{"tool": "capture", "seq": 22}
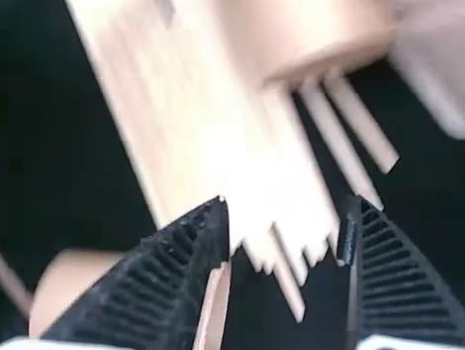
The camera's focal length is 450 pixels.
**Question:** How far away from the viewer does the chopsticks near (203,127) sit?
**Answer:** The chopsticks near (203,127) sits about 25.5 centimeters away.

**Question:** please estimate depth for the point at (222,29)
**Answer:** Approximately 24.5 centimeters.

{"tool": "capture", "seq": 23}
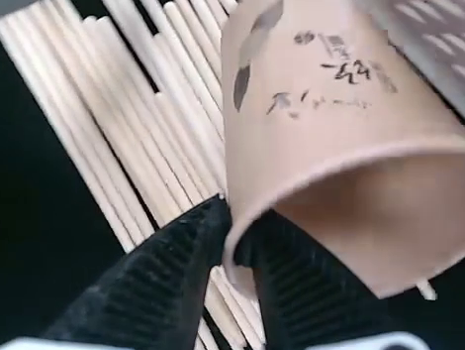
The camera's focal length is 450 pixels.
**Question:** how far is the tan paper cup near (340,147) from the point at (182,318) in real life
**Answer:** Best guess: 5.2 centimeters.

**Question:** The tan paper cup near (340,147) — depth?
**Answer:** 10.5 centimeters from the camera.

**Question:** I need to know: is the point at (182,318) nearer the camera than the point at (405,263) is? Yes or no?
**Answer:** Yes.

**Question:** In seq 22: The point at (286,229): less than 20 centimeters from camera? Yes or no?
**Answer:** No.

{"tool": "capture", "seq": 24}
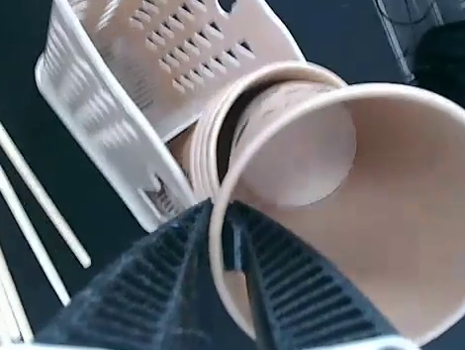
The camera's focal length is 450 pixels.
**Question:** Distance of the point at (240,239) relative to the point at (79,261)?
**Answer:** They're about 21.4 centimeters apart.

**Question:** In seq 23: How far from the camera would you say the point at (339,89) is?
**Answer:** I'd say 11.7 centimeters.

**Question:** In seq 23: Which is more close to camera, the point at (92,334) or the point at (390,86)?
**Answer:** The point at (92,334).

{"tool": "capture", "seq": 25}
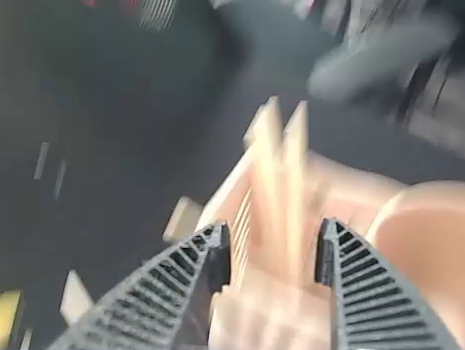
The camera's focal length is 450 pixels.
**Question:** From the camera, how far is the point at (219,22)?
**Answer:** I'd say 49.9 centimeters.

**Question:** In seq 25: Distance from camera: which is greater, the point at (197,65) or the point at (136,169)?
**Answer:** Looks like the point at (197,65).

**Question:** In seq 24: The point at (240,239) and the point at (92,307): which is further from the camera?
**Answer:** The point at (240,239) is more distant.

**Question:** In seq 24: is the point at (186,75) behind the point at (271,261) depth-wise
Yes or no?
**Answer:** Yes.

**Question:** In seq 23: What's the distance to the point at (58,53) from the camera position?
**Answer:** About 19.3 centimeters.

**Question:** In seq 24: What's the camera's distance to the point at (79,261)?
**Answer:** I'd estimate 30.4 centimeters.

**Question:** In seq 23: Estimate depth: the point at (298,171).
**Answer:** Estimated at 10.6 centimeters.

